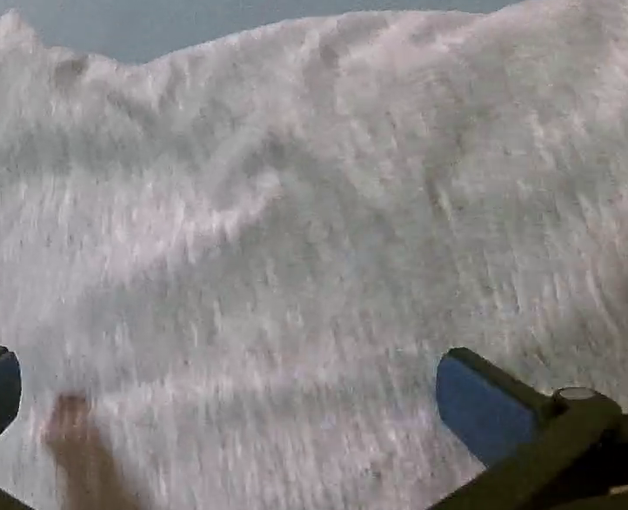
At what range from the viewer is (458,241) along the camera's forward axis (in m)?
0.17

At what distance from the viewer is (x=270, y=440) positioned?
0.524 feet

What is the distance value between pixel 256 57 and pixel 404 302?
91 millimetres

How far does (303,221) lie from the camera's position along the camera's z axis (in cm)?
17.7

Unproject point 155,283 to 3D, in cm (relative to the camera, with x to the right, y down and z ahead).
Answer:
(-4.4, 0.8, 17.9)

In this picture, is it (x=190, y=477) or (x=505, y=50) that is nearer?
(x=190, y=477)

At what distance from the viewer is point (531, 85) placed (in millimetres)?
186

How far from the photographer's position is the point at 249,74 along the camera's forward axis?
195 millimetres

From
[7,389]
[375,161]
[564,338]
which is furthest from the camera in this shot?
[375,161]

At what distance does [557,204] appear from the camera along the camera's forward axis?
0.544 feet

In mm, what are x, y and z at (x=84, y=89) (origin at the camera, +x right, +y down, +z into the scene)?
(-77, -56, 206)

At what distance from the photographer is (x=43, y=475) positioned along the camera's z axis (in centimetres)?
16.4

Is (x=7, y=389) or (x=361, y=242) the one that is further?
(x=361, y=242)

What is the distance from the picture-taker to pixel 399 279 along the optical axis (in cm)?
16.6

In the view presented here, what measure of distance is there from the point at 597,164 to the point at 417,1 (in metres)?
0.09

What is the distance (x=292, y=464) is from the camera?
15.7 cm

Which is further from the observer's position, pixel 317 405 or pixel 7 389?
pixel 317 405

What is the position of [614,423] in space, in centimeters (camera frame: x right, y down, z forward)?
(4.4, 2.5, 8.6)

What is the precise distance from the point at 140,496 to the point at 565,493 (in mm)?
119

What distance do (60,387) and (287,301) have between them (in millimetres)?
69

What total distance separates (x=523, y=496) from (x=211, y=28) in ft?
0.65

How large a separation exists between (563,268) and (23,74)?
19.2cm

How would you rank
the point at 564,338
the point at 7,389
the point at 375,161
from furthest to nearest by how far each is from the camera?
the point at 375,161 → the point at 564,338 → the point at 7,389
